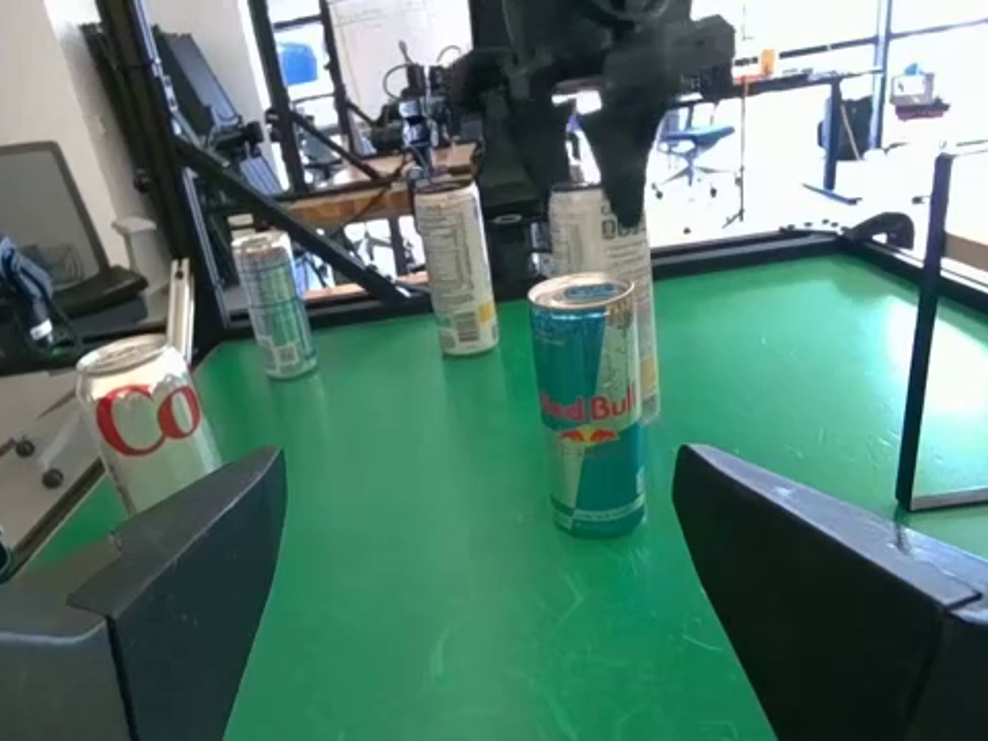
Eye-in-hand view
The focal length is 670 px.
Query: Would you mind estimating how wide the blue can at (585,328) is?
a) 4.8cm
b) 12.9cm
c) 2.9cm
d) 7.9cm
Result: a
Query: Can you estimate how long the blue can at (585,328) is?
a) 7.3cm
b) 27.8cm
c) 3.7cm
d) 14.2cm
Result: d
Query: Can you see whether the blue can at (585,328) or the silver Diet Coke can at (136,392) is farther from the camera?
a) the silver Diet Coke can
b) the blue can
Result: a
